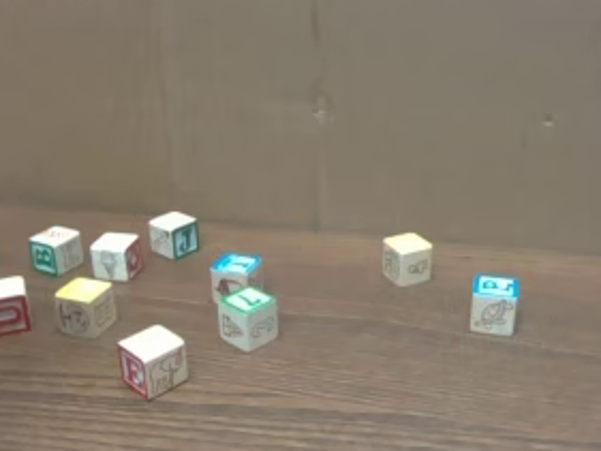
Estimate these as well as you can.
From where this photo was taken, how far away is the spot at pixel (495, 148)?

Looks like 22.7 inches.

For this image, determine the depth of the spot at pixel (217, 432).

It's 15.2 inches away.

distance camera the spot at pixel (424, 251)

That's 21.2 inches.

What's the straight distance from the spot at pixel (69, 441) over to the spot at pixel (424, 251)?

Close to 11.5 inches.

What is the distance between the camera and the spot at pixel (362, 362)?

Depth: 17.7 inches.

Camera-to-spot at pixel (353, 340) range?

Roughly 18.7 inches.

